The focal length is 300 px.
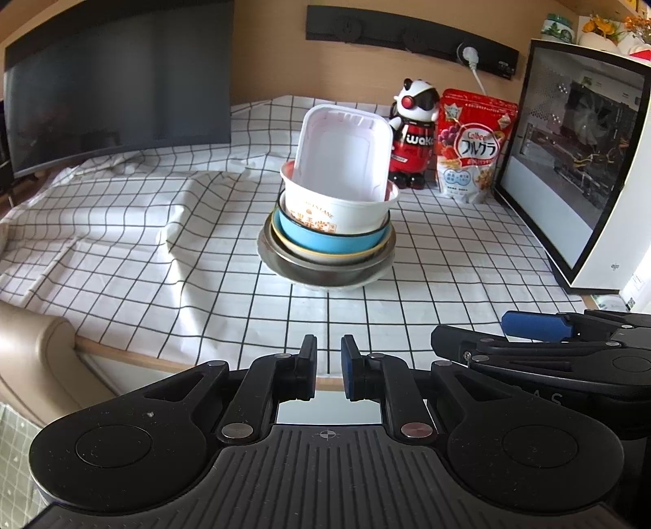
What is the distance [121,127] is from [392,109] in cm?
60.1

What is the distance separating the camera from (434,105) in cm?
50.9

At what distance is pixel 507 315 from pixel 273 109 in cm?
63.1

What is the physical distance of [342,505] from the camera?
40 mm

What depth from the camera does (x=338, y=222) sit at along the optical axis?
1.052 feet

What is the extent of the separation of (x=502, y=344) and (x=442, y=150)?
0.555m

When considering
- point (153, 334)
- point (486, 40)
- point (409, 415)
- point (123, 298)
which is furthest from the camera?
point (486, 40)

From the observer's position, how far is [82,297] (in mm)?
341

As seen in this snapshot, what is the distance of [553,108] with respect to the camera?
423 millimetres

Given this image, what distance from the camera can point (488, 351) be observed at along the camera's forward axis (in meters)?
0.118

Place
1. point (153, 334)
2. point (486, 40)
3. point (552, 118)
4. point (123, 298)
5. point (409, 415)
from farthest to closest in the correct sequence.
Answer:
point (486, 40), point (552, 118), point (123, 298), point (153, 334), point (409, 415)

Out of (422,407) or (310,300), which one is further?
(310,300)

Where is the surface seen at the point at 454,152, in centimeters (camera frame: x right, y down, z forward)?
(26.5, -24.1, 56.1)

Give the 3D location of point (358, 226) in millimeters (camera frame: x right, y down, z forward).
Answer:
(35, -46, 330)

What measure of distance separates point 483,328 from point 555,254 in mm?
259

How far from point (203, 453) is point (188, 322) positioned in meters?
0.316

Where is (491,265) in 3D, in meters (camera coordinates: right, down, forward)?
(0.283, -0.005, 0.467)

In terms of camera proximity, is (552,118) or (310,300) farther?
(552,118)

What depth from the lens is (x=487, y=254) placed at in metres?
0.491

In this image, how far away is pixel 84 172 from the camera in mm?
573

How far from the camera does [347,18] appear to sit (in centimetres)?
47.2
